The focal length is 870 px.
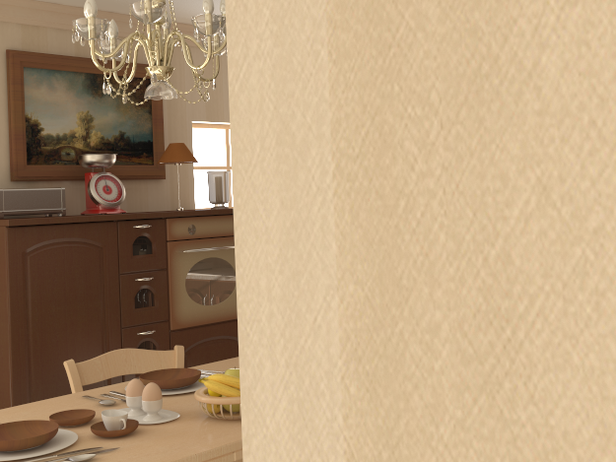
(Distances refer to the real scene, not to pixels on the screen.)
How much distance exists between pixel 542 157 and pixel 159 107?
512cm

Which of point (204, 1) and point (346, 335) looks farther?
point (204, 1)

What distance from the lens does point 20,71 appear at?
4.57 m

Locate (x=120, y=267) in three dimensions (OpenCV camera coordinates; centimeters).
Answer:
(-95, 18, 451)

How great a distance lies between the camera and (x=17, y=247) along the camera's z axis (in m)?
4.09

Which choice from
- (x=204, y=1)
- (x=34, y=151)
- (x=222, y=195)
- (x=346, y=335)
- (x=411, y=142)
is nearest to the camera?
(x=411, y=142)

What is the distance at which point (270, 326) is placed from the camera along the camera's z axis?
1.06 feet

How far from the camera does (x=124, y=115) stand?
5.07 metres

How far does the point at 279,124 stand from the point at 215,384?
2210 mm

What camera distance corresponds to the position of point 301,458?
316 millimetres

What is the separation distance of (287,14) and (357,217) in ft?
0.26

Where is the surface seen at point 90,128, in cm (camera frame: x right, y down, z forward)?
(-122, -57, 490)

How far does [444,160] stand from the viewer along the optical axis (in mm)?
267

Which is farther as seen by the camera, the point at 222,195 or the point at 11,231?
the point at 222,195

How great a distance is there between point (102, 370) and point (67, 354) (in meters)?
1.05

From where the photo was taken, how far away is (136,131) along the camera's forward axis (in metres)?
5.13

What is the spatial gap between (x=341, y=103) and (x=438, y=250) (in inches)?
2.4

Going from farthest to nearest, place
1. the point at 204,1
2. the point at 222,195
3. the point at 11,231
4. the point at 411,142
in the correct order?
the point at 222,195
the point at 11,231
the point at 204,1
the point at 411,142

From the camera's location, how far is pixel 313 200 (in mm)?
305

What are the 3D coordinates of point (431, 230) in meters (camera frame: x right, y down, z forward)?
(0.04, 0.00, 0.27)

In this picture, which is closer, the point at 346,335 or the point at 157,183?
the point at 346,335

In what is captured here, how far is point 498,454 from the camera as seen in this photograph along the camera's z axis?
0.26 m

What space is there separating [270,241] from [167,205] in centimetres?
507
